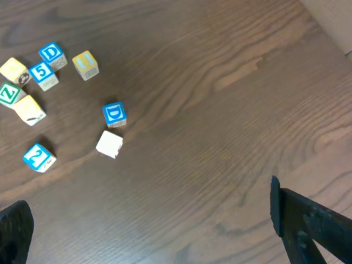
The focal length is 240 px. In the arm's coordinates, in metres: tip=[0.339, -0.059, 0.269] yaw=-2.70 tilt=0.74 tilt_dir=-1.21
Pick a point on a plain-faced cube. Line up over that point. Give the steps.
Plain-faced cube: at (110, 143)
Where the gripper would land: (132, 210)
Offset right in the image ≈ -0.037 m
Offset up in the image ≈ 0.095 m
Image right, in the arm's axes = (cos(yaw), sin(yaw)) = (cos(-2.70), sin(-2.70)) = (-0.904, -0.427)
Image up, in the arm's axes = (-sin(yaw), cos(yaw)) = (0.427, -0.904)
Move = offset right × image right + offset up × image up = -0.037 × (-0.904, -0.427) + 0.095 × (0.427, -0.904) = (0.074, -0.070) m
New position = tip + move = (0.339, -0.059) + (0.074, -0.070) = (0.413, -0.129) m
Length of the move = √(0.074² + (-0.070)²) = 0.102 m
Lined up before the move (within 0.02 m)? 0.102 ≥ 0.02, so no
